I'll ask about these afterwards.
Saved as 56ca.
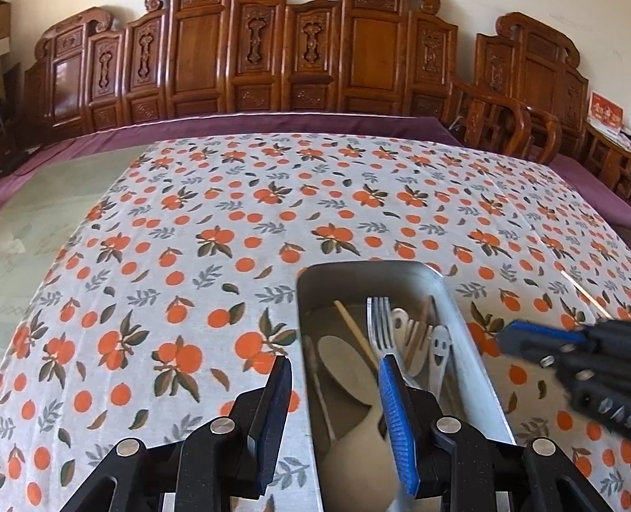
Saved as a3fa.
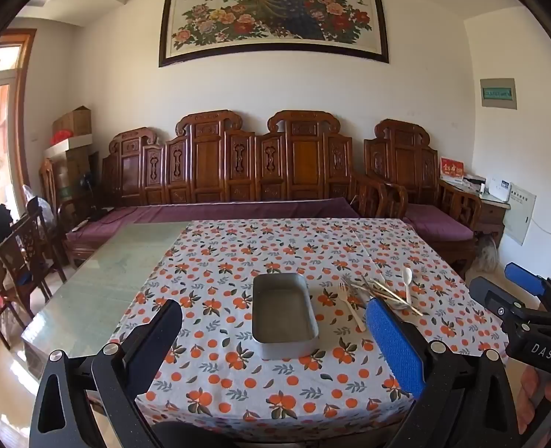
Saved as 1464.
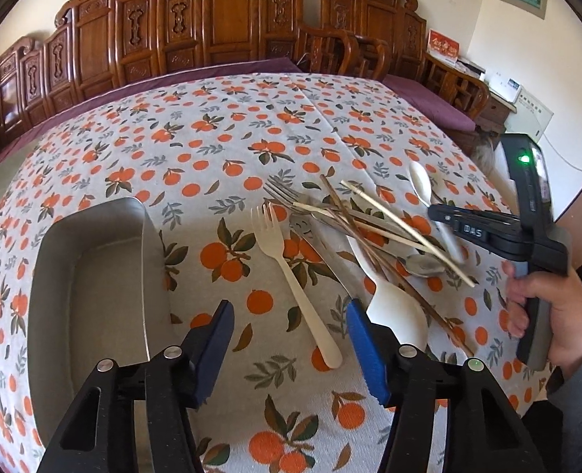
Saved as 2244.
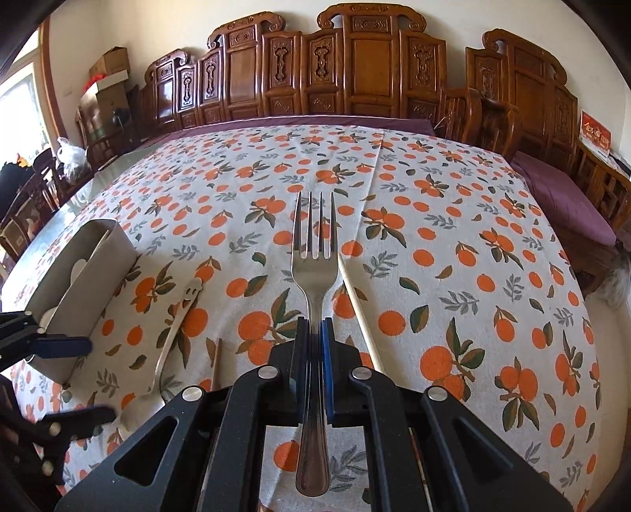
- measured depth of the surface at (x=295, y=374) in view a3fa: 34 cm
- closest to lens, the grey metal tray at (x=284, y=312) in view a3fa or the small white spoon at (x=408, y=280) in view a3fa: the grey metal tray
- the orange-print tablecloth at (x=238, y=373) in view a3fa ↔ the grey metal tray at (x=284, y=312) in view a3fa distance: 19 cm
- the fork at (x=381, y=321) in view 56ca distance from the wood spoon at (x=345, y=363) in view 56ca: 4 cm
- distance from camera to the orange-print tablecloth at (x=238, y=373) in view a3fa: 34 cm
